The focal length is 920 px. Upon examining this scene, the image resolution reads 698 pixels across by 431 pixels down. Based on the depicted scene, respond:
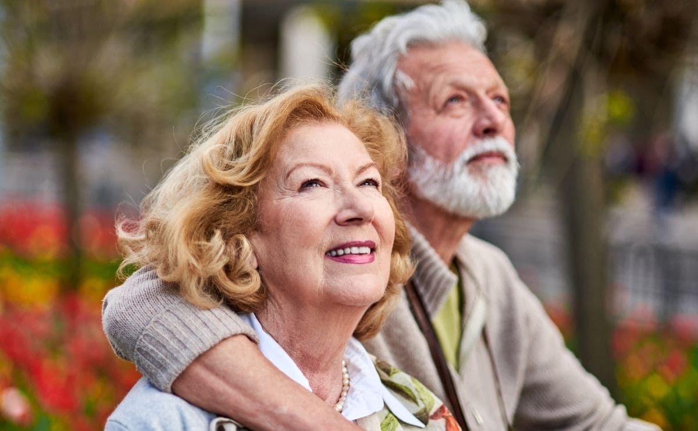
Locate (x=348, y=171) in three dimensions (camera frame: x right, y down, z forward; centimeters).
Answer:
(0, -9, 191)

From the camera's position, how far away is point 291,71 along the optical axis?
1792 centimetres

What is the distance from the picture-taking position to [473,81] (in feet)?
8.42

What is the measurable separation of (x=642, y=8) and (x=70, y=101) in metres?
4.28

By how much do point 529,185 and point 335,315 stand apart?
2.99 meters

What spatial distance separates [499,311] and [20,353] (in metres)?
2.28

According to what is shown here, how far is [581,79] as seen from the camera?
452 cm

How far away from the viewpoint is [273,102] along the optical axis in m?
1.92

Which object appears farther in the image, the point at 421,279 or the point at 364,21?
the point at 364,21

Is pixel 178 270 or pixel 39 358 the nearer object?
pixel 178 270

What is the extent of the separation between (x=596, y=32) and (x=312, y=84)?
2.51 m

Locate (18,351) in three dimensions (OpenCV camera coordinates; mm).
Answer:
(-1440, 591, 3988)

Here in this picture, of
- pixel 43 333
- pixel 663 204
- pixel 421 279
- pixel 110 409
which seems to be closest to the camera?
pixel 421 279

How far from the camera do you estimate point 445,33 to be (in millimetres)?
2629

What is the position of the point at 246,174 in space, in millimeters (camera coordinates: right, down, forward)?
(-211, -84, 1879)

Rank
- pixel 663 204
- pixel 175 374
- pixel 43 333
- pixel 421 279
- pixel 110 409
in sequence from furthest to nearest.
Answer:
1. pixel 663 204
2. pixel 43 333
3. pixel 110 409
4. pixel 421 279
5. pixel 175 374

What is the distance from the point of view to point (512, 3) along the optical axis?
422cm

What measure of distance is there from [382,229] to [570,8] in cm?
257

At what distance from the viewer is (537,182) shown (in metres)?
4.55

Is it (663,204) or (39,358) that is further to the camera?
(663,204)

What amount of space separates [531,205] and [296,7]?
7927mm

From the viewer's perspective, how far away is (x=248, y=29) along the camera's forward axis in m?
23.8

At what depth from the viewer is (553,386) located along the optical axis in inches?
109
